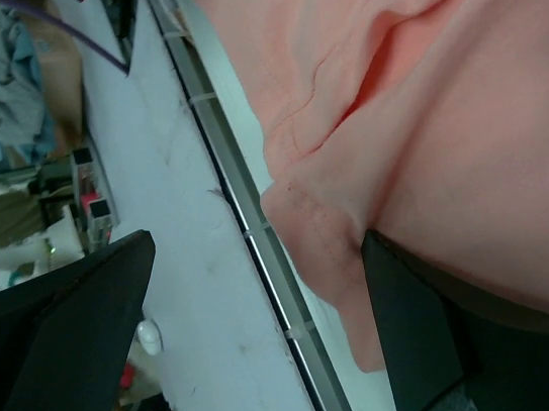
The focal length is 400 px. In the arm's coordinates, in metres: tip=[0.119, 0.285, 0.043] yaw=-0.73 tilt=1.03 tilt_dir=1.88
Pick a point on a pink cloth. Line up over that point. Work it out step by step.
Pink cloth: at (421, 82)
Where the gripper would land: (290, 228)
Error right in the picture: about 0.040 m
Error up in the picture: about 0.062 m
Picture right, in the arm's axes = (cos(yaw), sin(yaw)) = (cos(-0.73), sin(-0.73)) = (0.745, -0.667)
Picture up, in the arm's axes = (-sin(yaw), cos(yaw)) = (0.667, 0.745)
Move = error right * picture right + error up * picture up = 0.040 * (0.745, -0.667) + 0.062 * (0.667, 0.745) = (0.071, 0.020) m
New position = tip + move = (0.119, 0.285) + (0.071, 0.020) = (0.190, 0.305) m
Length of the move = sqrt(0.071^2 + 0.020^2) = 0.074 m
Lined up to begin with (within 0.02 m)? 0.074 >= 0.02, so no
